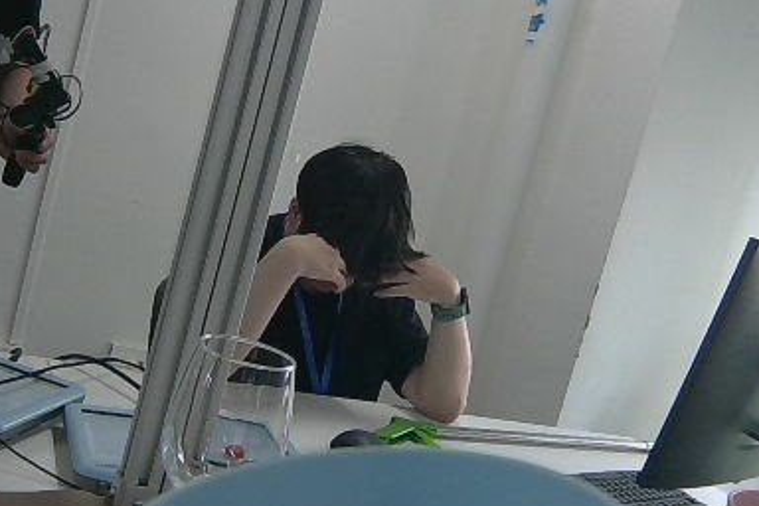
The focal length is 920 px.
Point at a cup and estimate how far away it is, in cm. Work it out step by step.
Location: (228, 418)
Opposite edges: (168, 407), (290, 417)
Apparent span = sqrt((290 - 168)**2 + (417 - 407)**2) = 122 px
Physical span ~ 7.4 cm
Distance = focal length * physical span / apparent span = 920 * 7.4 / 122 = 55.8 cm
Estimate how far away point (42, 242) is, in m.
2.572
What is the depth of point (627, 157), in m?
2.466
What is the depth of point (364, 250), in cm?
146.3
